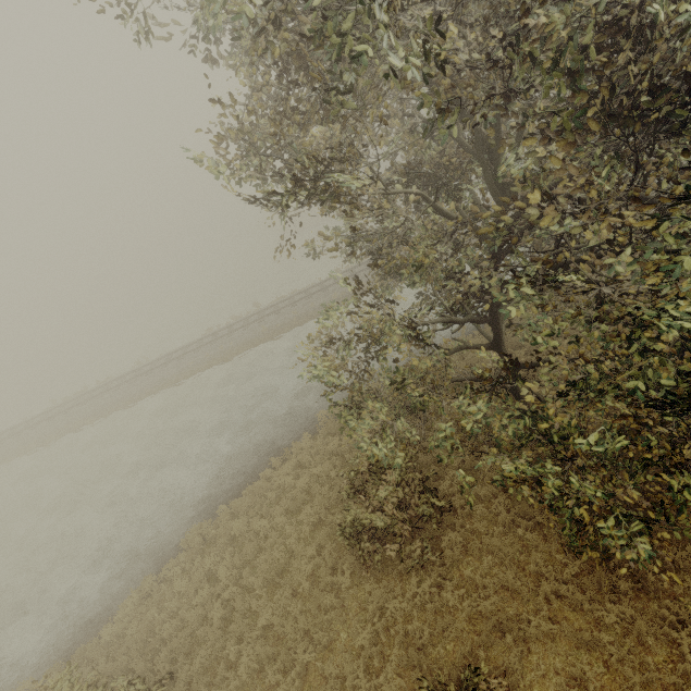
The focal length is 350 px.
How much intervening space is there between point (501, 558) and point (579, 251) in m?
8.63

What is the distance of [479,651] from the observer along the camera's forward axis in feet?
25.7

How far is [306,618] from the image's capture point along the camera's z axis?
32.1 feet

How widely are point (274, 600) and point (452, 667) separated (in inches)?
203

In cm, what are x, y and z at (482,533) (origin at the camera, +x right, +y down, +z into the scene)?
(389, 534, 991)

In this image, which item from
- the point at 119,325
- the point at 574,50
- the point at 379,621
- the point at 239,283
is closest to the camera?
the point at 574,50

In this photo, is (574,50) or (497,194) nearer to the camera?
(574,50)

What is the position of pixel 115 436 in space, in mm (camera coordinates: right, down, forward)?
(-15475, 6140, 23459)

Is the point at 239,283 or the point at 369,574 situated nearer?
the point at 369,574

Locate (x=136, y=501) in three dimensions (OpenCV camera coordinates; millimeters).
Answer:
(-10257, 7624, 17096)

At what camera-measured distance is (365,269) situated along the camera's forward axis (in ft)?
93.6

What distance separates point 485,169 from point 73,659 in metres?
18.2

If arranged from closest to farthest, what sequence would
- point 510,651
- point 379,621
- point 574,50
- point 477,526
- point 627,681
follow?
point 574,50
point 627,681
point 510,651
point 379,621
point 477,526

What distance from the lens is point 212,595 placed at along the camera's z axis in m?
10.8

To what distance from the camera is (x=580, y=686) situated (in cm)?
699

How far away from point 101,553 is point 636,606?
739 inches

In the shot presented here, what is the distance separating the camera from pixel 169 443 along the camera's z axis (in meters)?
20.2

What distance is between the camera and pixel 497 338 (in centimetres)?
1008

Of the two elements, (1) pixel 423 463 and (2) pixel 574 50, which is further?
(1) pixel 423 463

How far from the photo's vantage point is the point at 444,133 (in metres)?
4.55

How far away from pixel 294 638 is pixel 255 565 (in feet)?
8.68
